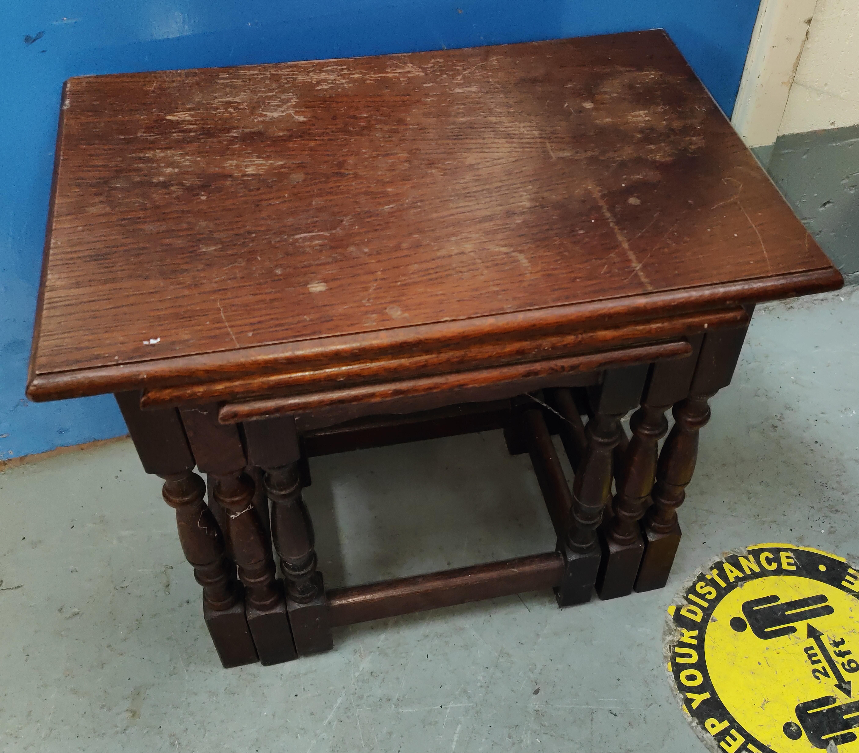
In the real world, how long is the wooden stretcher rail located at (442, 588)? close to 221 millimeters
To grasp the square leg block located at (311, 622), what opening width is needed? About 37 millimeters across.
